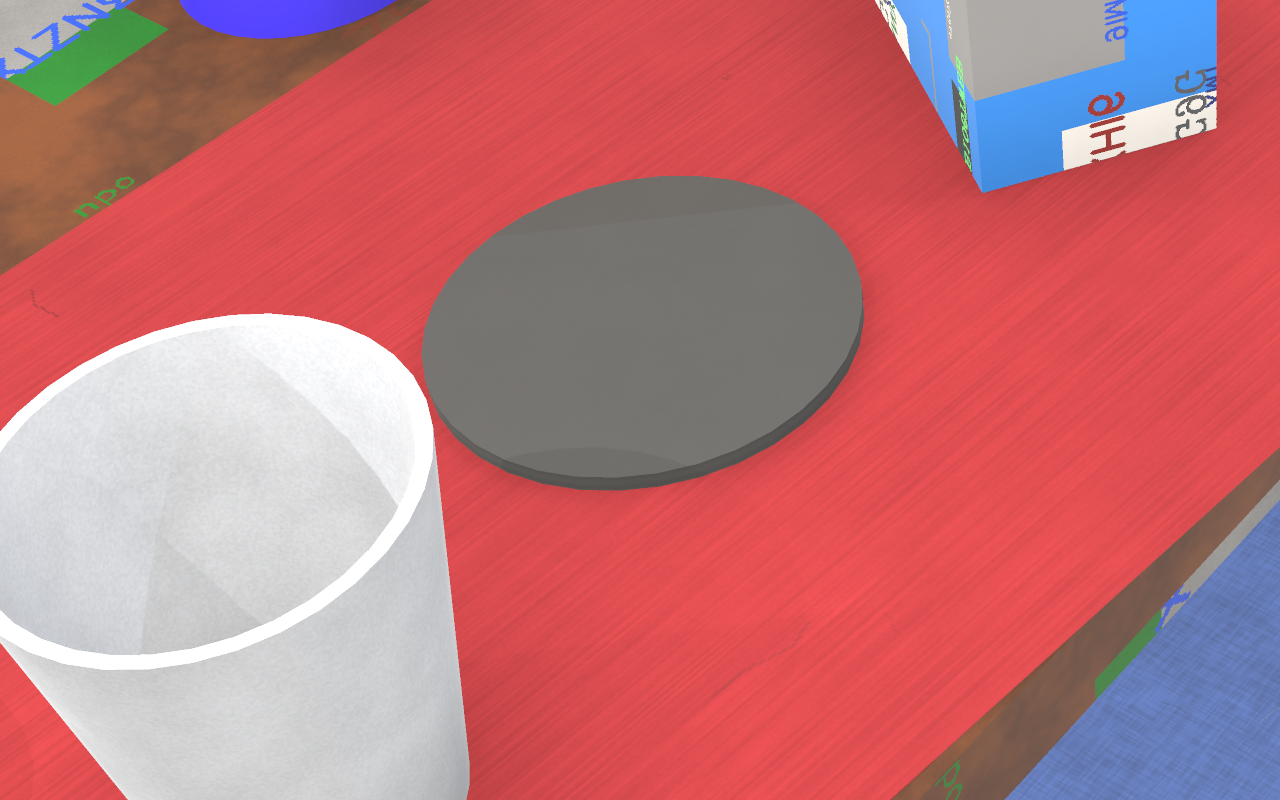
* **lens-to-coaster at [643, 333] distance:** 21.3 inches
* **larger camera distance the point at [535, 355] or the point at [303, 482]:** the point at [535, 355]
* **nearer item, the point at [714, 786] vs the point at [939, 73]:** the point at [714, 786]
